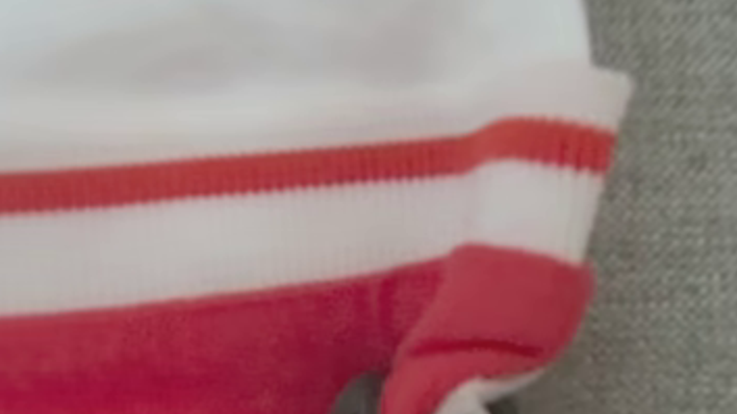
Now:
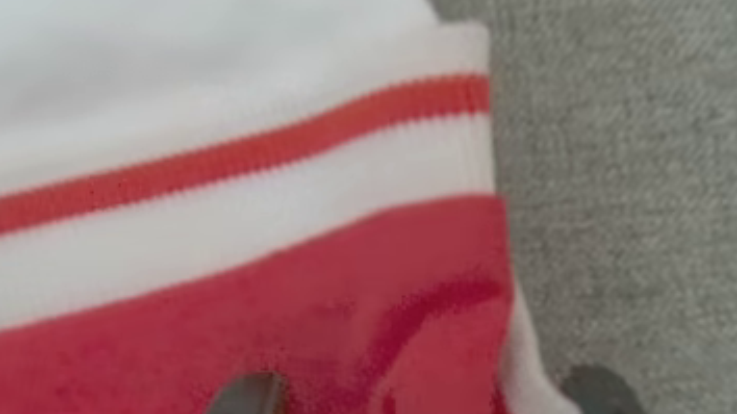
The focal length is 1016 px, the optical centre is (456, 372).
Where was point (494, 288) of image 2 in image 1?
moved
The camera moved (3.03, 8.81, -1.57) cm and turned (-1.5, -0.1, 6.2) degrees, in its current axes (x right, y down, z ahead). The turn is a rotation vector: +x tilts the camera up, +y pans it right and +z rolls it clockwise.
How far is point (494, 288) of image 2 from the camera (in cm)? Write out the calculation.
Match in image 1: it moved, so can't triangulate
Depth by eye ~ 10.8 cm
